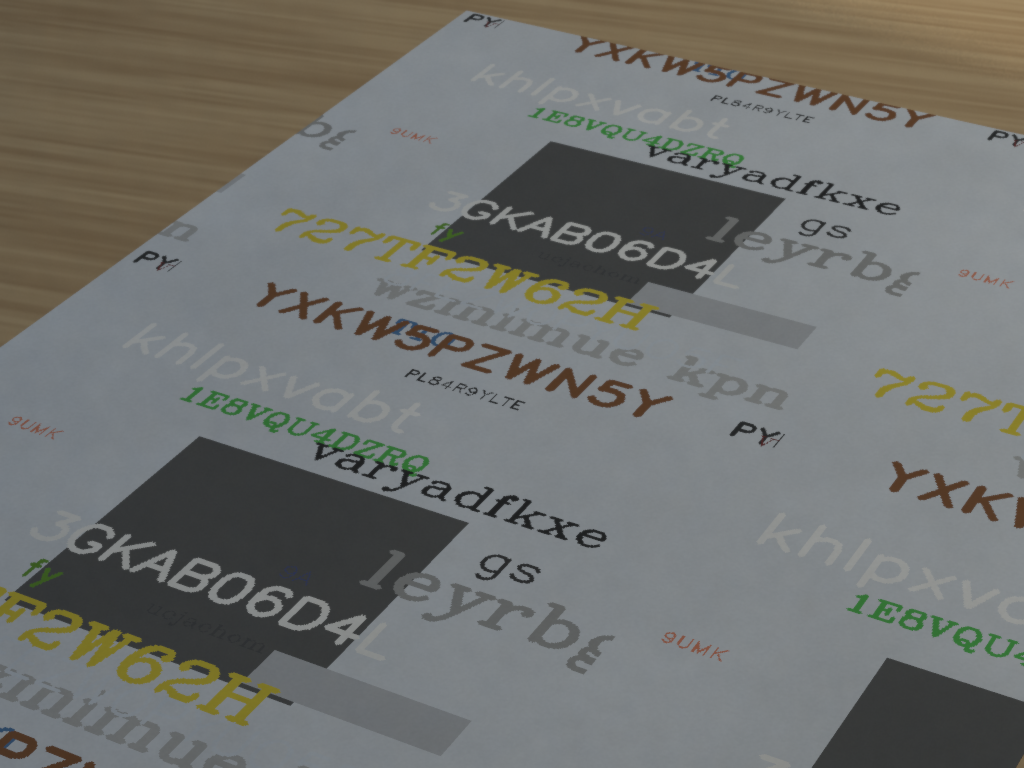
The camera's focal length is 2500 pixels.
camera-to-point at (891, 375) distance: 46 centimeters
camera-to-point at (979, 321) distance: 48 centimeters
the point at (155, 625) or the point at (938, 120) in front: the point at (155, 625)
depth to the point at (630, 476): 44 centimeters
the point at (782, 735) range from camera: 38 centimeters
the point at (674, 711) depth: 38 centimeters
